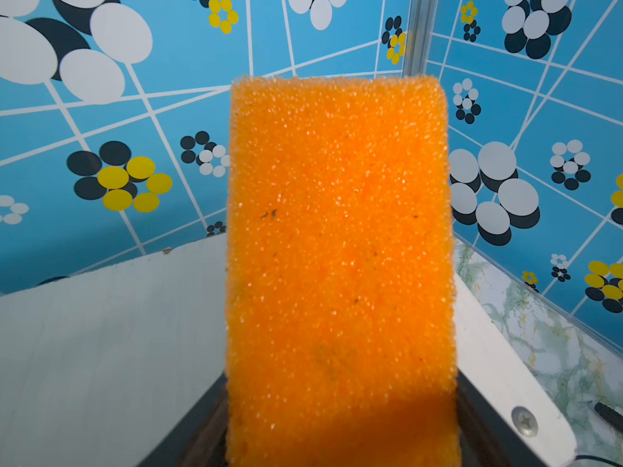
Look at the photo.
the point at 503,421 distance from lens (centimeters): 7
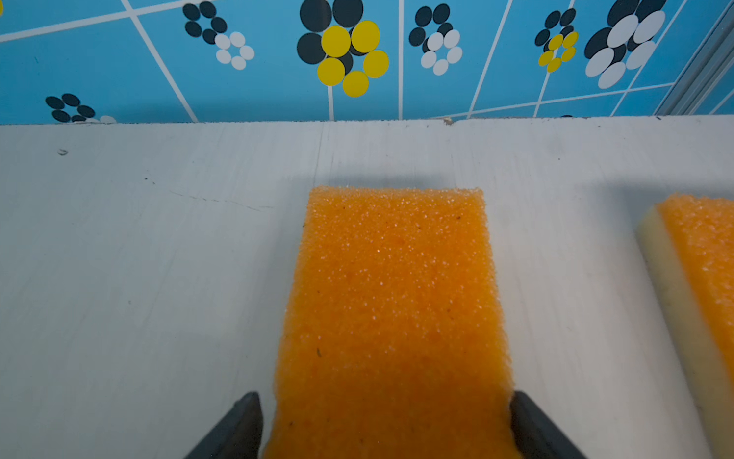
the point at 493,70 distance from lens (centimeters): 44
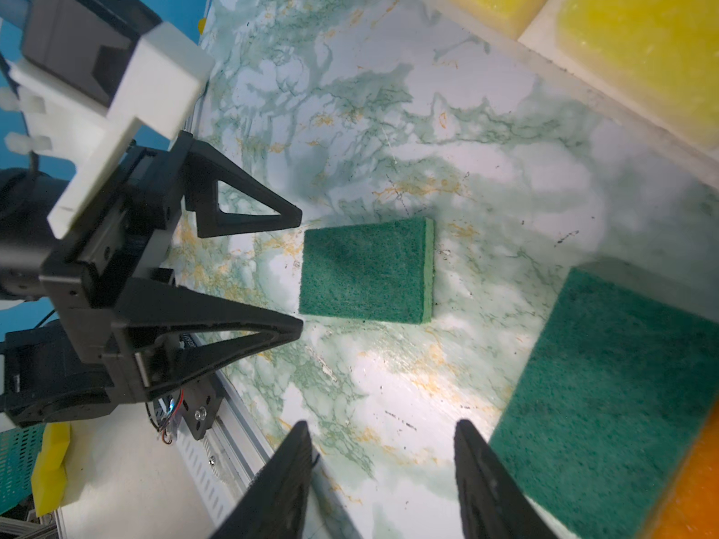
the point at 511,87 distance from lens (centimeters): 19
